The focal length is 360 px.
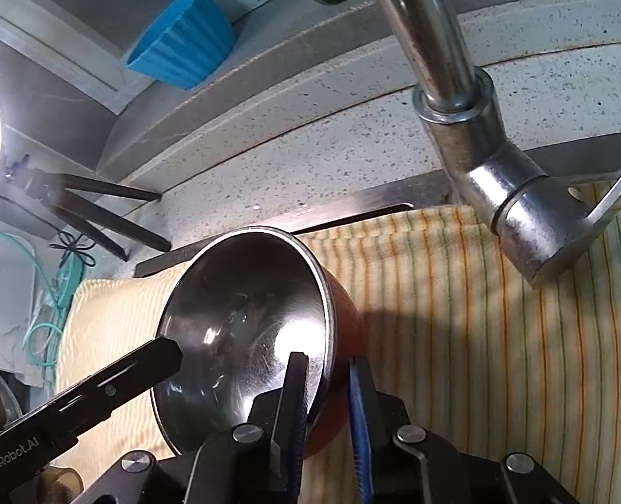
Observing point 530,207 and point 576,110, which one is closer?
point 530,207

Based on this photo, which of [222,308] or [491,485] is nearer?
[491,485]

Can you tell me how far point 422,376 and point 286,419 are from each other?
0.303ft

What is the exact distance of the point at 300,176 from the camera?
29.9cm

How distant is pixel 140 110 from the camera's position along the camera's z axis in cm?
38.7

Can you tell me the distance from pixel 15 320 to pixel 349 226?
2.303 feet

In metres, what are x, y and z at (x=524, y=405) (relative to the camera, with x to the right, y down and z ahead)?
(0.092, 0.065, 0.124)

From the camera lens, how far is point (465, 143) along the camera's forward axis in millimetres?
130

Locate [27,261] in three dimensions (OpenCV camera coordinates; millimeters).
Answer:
(-584, 7, 571)

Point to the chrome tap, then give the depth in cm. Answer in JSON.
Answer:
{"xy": [484, 162], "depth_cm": 13.6}

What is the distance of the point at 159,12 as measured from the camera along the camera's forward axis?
325 mm

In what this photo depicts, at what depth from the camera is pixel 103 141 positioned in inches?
16.91

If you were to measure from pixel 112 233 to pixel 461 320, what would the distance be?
50.9cm

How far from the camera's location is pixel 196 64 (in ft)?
0.92

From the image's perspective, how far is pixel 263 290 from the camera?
175 millimetres

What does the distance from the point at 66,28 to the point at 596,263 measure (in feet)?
1.85

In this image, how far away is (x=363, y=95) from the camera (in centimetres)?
28.0

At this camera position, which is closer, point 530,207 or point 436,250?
point 530,207
